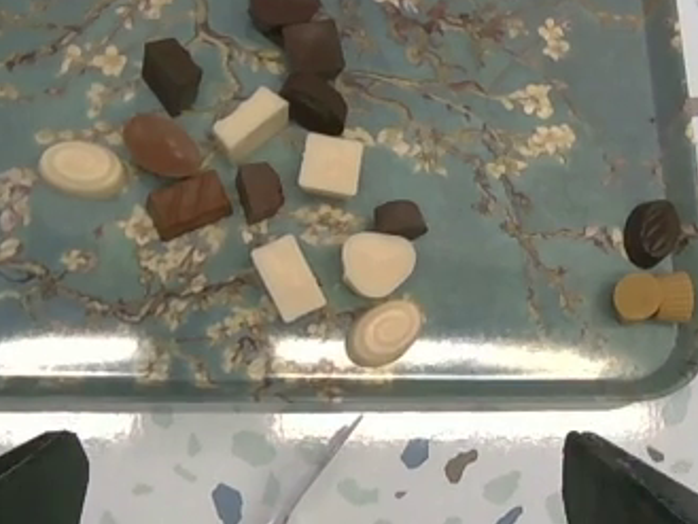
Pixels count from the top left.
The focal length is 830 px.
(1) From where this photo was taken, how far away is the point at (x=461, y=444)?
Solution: 15.2 inches
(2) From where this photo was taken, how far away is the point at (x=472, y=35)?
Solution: 17.4 inches
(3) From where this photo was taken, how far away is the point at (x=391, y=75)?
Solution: 16.8 inches
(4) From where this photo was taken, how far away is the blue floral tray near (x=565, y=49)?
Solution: 17.7 inches
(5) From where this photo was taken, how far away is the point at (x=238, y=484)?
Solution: 14.4 inches
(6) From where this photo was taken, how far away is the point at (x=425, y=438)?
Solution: 15.1 inches
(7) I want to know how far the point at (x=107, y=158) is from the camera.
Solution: 14.8 inches
